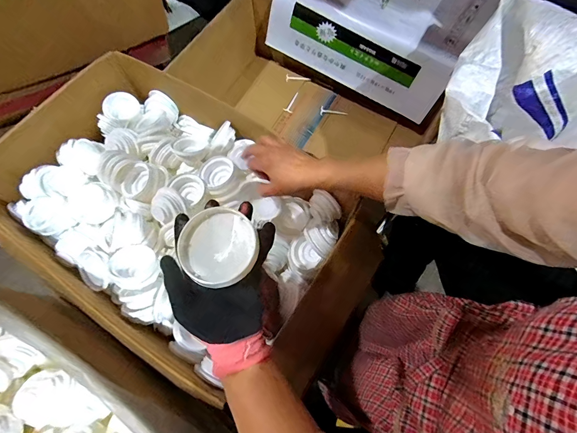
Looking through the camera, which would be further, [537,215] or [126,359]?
[126,359]

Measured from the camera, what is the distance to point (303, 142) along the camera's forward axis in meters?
1.02

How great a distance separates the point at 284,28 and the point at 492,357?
102.1cm

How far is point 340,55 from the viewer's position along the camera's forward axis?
3.081ft

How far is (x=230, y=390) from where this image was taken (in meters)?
0.31

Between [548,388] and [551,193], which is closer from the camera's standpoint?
[548,388]

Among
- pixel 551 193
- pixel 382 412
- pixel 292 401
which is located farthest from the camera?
pixel 382 412

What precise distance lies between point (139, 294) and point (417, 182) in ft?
1.67

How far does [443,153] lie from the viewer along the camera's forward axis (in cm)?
36.6

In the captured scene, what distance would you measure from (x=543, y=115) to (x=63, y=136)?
3.700ft

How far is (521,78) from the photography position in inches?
27.27

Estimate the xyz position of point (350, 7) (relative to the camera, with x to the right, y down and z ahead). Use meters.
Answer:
(0.180, -0.605, 0.880)

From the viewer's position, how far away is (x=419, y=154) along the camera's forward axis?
0.39 meters

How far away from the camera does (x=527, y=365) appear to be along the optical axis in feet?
0.77

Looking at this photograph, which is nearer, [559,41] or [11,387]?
[11,387]

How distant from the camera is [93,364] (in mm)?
490

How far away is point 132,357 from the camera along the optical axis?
21.98 inches

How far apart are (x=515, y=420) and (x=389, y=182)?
0.27 meters

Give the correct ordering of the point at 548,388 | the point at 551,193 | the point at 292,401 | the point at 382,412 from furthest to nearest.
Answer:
the point at 382,412 > the point at 292,401 > the point at 551,193 > the point at 548,388

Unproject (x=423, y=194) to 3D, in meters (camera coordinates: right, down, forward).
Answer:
(0.169, -0.027, 0.380)

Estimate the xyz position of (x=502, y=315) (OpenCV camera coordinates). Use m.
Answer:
(0.292, 0.135, 0.415)

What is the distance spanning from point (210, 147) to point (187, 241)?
0.39 m

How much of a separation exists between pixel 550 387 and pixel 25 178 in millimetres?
908
